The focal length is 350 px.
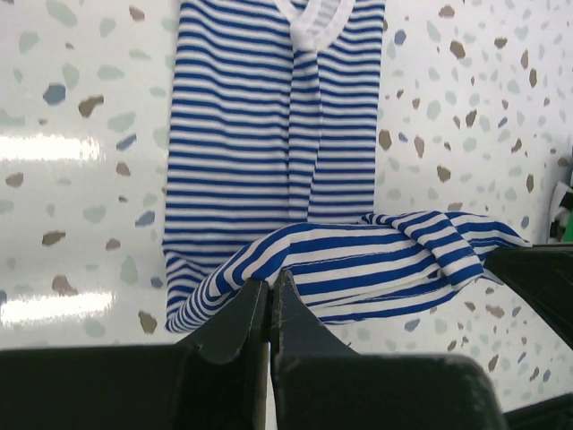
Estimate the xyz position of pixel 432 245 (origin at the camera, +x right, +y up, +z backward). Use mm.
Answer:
(69, -13, -171)

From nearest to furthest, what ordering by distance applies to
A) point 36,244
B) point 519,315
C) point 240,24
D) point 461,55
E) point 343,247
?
point 343,247
point 36,244
point 240,24
point 461,55
point 519,315

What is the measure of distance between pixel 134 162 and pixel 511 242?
10.12 inches

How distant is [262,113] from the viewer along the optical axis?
28.7cm

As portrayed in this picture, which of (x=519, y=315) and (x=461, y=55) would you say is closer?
(x=461, y=55)

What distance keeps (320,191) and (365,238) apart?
0.140 metres

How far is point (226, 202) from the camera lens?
28.1cm

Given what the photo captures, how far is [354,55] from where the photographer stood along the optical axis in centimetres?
30.7

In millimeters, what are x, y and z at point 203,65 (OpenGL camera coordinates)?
(-69, 118, -268)

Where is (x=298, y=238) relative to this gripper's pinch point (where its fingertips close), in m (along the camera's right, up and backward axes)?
(0.011, 0.015, -0.010)

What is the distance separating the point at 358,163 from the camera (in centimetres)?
31.6

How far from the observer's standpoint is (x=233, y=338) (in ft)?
0.253

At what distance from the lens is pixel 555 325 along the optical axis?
0.178 m

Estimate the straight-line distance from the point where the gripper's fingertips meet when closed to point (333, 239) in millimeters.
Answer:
34

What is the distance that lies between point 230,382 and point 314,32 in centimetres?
30.3

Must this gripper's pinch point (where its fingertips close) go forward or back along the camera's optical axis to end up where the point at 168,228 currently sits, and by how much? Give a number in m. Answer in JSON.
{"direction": "forward", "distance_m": 0.115}

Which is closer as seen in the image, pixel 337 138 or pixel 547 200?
pixel 337 138

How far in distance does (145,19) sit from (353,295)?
0.804 feet

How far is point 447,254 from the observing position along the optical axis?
16.9cm

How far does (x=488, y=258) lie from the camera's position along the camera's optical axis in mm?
205

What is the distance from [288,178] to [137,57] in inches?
5.70

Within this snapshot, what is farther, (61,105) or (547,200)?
(547,200)

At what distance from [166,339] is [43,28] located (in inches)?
9.30

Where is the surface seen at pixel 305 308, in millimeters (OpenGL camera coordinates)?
(4, -26, -99)

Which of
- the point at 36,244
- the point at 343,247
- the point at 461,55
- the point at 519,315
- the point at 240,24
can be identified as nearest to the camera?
the point at 343,247

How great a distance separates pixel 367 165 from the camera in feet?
1.048

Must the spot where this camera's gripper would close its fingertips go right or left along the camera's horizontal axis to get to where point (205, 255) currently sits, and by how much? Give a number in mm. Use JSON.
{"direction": "left", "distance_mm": 60}
